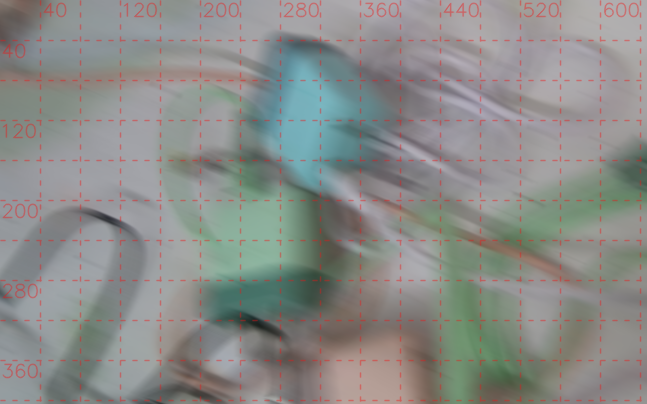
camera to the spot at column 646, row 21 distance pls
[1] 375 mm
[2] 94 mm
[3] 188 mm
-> [3]
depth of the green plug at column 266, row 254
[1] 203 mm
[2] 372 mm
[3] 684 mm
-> [1]
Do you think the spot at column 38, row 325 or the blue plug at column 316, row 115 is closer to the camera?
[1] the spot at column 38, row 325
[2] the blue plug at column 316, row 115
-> [2]
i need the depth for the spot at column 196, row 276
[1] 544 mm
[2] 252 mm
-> [2]
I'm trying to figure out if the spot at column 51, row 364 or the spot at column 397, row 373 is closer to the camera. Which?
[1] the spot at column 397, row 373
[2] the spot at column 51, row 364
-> [1]
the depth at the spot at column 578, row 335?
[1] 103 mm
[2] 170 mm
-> [2]
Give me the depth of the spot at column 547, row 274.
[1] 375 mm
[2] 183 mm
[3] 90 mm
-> [2]
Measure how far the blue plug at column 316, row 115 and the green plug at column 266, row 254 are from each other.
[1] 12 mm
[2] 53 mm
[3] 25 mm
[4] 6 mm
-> [2]
